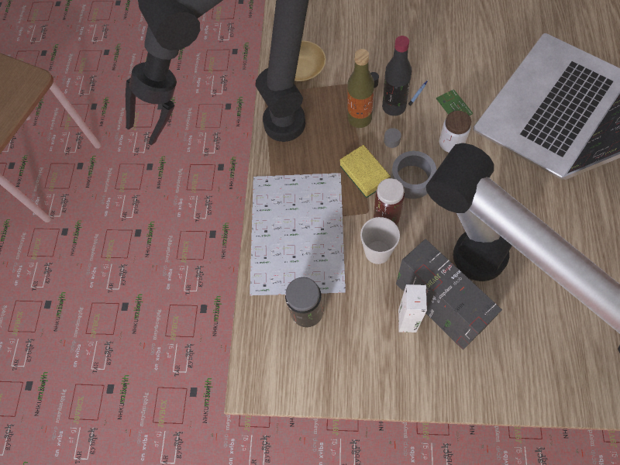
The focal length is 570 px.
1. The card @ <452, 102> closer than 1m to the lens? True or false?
False.
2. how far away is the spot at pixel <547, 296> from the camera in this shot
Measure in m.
Estimated at 1.21m.
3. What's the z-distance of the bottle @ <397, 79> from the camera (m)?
Roughly 1.28m from the viewpoint.
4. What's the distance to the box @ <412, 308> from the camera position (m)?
The camera is 1.03m from the box @ <412, 308>.
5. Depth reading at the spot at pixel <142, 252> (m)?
Maybe 2.23m.
